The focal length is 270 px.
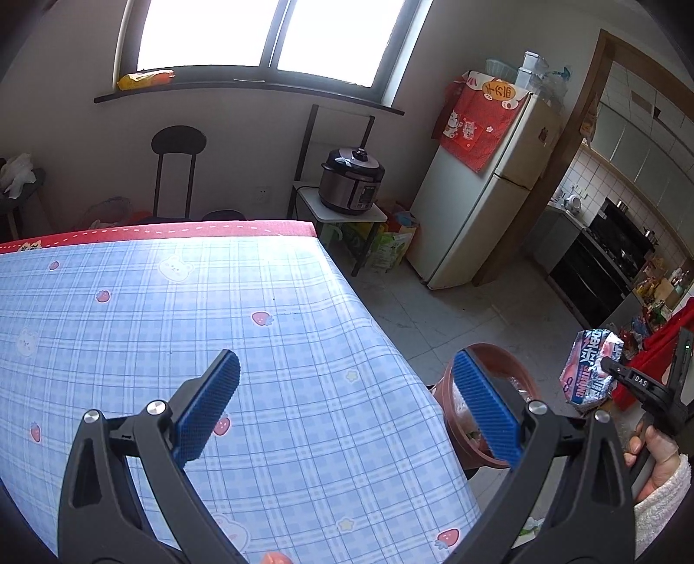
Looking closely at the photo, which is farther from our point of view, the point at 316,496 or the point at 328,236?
the point at 328,236

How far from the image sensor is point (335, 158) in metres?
1.10

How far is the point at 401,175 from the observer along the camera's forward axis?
1674 millimetres

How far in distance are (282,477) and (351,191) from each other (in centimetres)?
108.8

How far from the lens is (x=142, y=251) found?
373mm

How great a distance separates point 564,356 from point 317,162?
2433 millimetres

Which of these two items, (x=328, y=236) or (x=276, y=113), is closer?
(x=276, y=113)

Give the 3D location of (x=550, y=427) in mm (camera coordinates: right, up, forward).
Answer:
(60, -44, 53)

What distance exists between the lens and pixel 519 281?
2282 millimetres

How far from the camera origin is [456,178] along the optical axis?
137.7cm

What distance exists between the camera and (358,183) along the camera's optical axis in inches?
43.34

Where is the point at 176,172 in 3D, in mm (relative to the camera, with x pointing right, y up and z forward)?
(-810, 501, 1003)

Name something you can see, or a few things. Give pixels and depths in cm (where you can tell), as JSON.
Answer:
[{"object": "table", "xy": [174, 304], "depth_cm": 33.0}, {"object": "bin", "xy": [456, 438]}]

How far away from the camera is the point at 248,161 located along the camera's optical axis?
117.7cm

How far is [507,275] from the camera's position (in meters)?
2.27

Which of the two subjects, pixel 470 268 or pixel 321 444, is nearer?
pixel 321 444

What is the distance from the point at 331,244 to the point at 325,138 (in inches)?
26.72

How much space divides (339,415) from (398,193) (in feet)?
5.62
